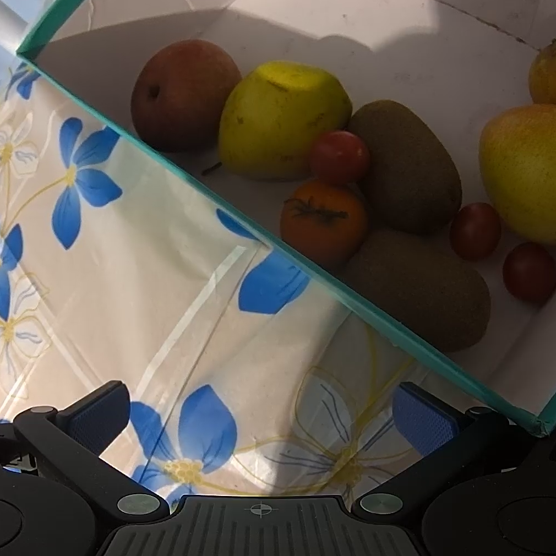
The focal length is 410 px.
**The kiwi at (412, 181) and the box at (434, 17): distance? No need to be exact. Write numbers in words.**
Fifteen centimetres.

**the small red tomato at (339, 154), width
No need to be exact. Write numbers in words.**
Three centimetres.

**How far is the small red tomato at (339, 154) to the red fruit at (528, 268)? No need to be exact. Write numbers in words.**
Ten centimetres.

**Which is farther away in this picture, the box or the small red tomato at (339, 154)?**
The box.

